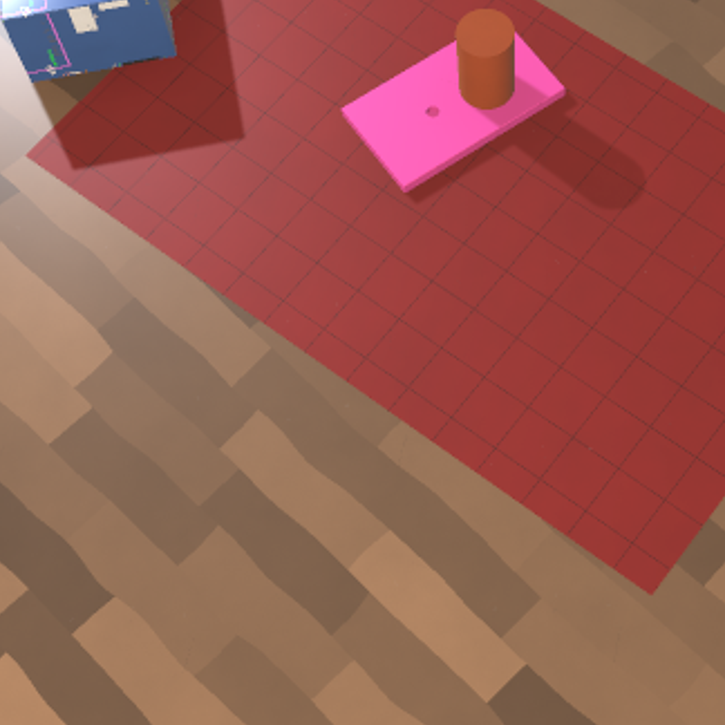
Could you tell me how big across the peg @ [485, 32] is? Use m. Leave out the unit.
0.04
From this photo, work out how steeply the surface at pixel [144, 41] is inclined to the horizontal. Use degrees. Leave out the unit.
90
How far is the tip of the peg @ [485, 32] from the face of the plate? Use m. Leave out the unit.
0.06
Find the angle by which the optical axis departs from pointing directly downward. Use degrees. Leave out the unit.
25
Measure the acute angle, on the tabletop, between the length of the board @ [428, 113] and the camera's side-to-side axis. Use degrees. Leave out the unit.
33
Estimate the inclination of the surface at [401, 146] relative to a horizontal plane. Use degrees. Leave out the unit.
0
